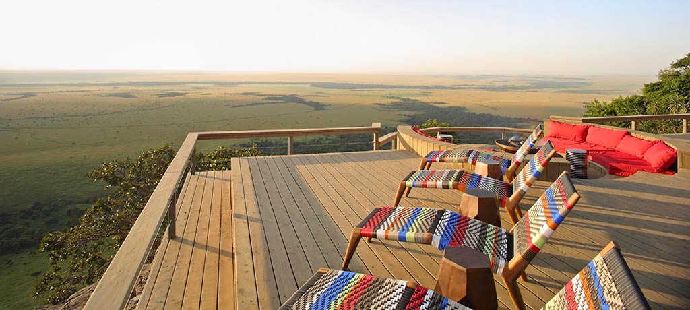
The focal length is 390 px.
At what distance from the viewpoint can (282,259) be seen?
259cm

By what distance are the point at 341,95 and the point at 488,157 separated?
232 feet

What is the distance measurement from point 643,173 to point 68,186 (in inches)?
1575

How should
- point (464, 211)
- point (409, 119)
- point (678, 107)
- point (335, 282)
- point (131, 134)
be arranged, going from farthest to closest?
point (131, 134), point (409, 119), point (678, 107), point (464, 211), point (335, 282)

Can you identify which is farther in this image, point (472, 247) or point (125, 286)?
point (472, 247)

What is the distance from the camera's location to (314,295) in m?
1.72

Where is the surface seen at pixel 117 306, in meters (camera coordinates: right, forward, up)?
(-0.69, 1.17, -0.46)

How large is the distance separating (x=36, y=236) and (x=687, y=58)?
4012 cm

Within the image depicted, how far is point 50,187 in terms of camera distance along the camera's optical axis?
110 ft

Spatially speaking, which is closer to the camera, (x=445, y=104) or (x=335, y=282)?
(x=335, y=282)

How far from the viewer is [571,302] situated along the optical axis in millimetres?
1308

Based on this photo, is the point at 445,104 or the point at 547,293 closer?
the point at 547,293

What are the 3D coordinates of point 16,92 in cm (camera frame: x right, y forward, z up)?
(-6665, 7888, 1265)

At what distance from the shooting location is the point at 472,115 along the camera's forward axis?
137ft

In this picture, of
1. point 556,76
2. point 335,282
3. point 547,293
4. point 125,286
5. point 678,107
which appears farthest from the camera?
point 556,76

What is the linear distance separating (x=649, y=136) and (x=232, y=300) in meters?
6.83

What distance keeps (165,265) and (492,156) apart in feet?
11.6

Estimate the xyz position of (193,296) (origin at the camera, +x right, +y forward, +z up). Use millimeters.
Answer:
(-901, 2314, -840)

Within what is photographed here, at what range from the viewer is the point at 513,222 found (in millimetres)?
2982

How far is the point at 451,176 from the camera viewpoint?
3.49 metres

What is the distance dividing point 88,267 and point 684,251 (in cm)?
1465

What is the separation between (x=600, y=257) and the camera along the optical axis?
125 centimetres

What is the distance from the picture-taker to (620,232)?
3.00 meters
